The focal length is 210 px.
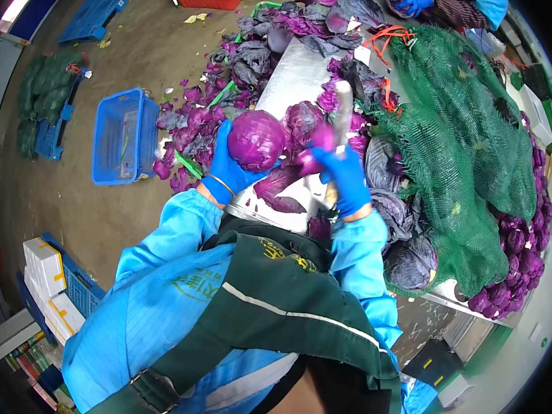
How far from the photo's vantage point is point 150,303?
0.14m

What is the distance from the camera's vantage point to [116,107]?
3.378 feet

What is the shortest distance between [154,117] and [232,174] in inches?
45.73

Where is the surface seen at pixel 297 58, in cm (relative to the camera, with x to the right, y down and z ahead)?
(7.0, -40.9, 47.8)

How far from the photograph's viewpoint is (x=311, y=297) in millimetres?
205

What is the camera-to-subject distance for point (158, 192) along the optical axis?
4.225 feet

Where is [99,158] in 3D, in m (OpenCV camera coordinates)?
(-1.153, -0.317, 1.001)

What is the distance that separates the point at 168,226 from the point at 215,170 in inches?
5.13

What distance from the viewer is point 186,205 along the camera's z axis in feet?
1.06

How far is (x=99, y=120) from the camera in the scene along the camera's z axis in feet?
3.00

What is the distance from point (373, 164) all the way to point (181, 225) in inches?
17.76

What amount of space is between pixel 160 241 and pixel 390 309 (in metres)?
0.41

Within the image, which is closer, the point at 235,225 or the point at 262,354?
the point at 262,354

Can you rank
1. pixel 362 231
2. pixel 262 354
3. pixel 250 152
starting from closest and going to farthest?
pixel 262 354
pixel 362 231
pixel 250 152

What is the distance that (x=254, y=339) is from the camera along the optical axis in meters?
0.14

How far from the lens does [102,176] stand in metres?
1.06

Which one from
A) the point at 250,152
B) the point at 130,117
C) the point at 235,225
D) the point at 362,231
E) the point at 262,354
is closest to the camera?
the point at 262,354

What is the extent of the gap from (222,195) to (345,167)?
212 millimetres

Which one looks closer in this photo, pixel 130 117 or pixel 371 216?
pixel 371 216

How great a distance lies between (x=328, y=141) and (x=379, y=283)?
0.25m

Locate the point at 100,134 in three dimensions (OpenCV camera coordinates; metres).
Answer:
(-1.126, -0.474, 0.954)

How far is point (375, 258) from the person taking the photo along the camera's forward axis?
0.30 m
